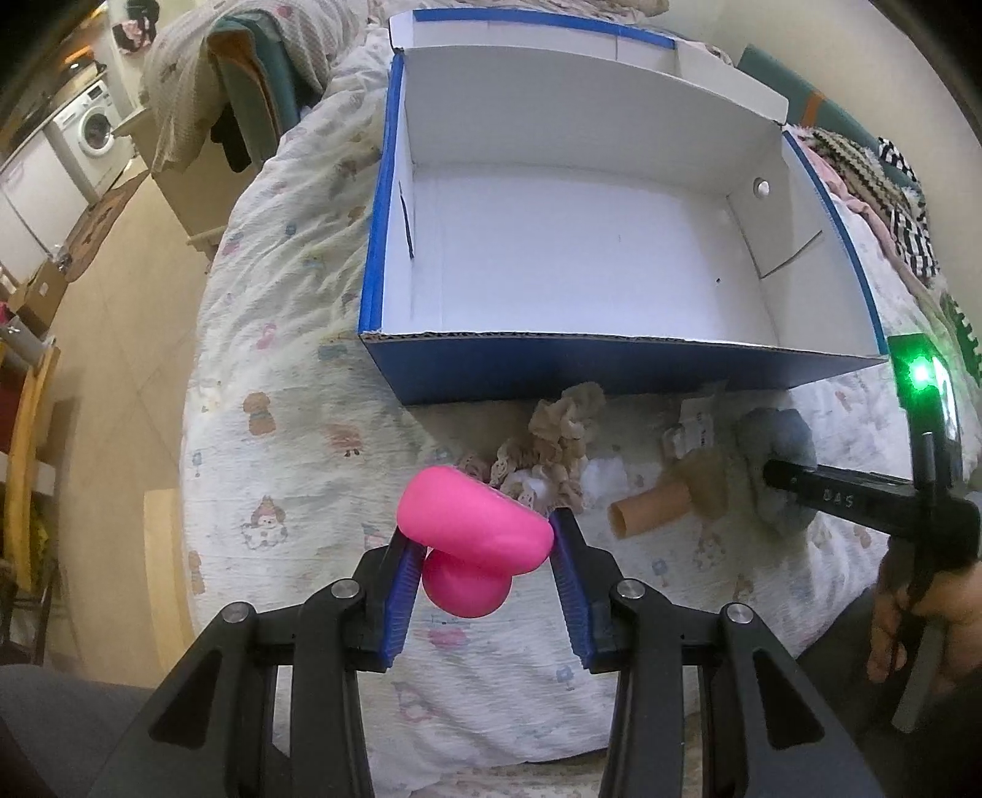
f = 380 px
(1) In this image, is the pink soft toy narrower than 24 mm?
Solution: No
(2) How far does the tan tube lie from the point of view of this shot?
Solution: 209 mm
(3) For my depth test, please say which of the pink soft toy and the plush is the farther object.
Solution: The plush
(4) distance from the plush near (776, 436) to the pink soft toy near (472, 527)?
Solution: 236 mm
